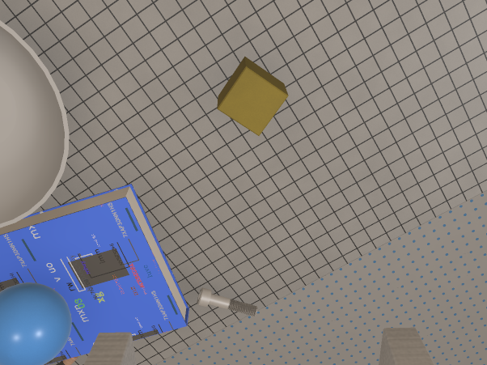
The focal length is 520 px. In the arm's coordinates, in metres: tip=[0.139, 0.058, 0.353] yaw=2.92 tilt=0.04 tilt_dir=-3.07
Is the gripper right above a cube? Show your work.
Cube: pixel (251, 96)
Where the gripper would land: (240, 82)
Error right in the image ≈ 0.007 m
Error up in the image ≈ -0.010 m
Image right, in the arm's axes = (cos(yaw), sin(yaw)) = (cos(2.92), sin(2.92)) = (-0.976, 0.220)
Image up, in the arm's axes = (-sin(yaw), cos(yaw)) = (-0.220, -0.976)
Move = error right × image right + error up × image up = 0.007 × (-0.976, 0.220) + (-0.010) × (-0.220, -0.976) = (-0.005, 0.011) m
Goal = tip + move = (0.139, 0.058) + (-0.005, 0.011) = (0.134, 0.069) m
Length of the move = √((-0.005)² + 0.011²) = 0.012 m
Lined up (within 0.02 m)? 0.012 < 0.02, so yes
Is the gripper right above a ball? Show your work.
Ball: pixel (31, 325)
Where the gripper would land: (240, 82)
Error right in the image ≈ -0.158 m
Error up in the image ≈ -0.165 m
Image right, in the arm's axes = (cos(yaw), sin(yaw)) = (cos(2.92), sin(2.92)) = (-0.976, 0.220)
Image up, in the arm's axes = (-sin(yaw), cos(yaw)) = (-0.220, -0.976)
Move = error right × image right + error up × image up = -0.158 × (-0.976, 0.220) + (-0.165) × (-0.220, -0.976) = (0.191, 0.126) m
Goal = tip + move = (0.139, 0.058) + (0.191, 0.126) = (0.330, 0.184) m
Length of the move = √(0.191² + 0.126²) = 0.229 m
Lined up (within 0.02 m)? 0.229 ≥ 0.02, so no
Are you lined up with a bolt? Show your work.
Bolt: pixel (224, 303)
Where the gripper would land: (240, 82)
Error right in the image ≈ -0.020 m
Error up in the image ≈ -0.204 m
Image right, in the arm's axes = (cos(yaw), sin(yaw)) = (cos(2.92), sin(2.92)) = (-0.976, 0.220)
Image up, in the arm's axes = (-sin(yaw), cos(yaw)) = (-0.220, -0.976)
Move = error right × image right + error up × image up = -0.020 × (-0.976, 0.220) + (-0.204) × (-0.220, -0.976) = (0.064, 0.195) m
Goal = tip + move = (0.139, 0.058) + (0.064, 0.195) = (0.203, 0.253) m
Length of the move = √(0.064² + 0.195²) = 0.205 m
Lined up (within 0.02 m)? 0.205 ≥ 0.02, so no
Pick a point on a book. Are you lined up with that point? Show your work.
Book: pixel (96, 268)
Where the gripper would land: (240, 82)
Error right in the image ≈ -0.122 m
Error up in the image ≈ -0.155 m
Image right, in the arm's axes = (cos(yaw), sin(yaw)) = (cos(2.92), sin(2.92)) = (-0.976, 0.220)
Image up, in the arm's axes = (-sin(yaw), cos(yaw)) = (-0.220, -0.976)
Move = error right × image right + error up × image up = -0.122 × (-0.976, 0.220) + (-0.155) × (-0.220, -0.976) = (0.153, 0.124) m
Goal = tip + move = (0.139, 0.058) + (0.153, 0.124) = (0.292, 0.182) m
Length of the move = √(0.153² + 0.124²) = 0.197 m
Lined up (within 0.02 m)? 0.197 ≥ 0.02, so no
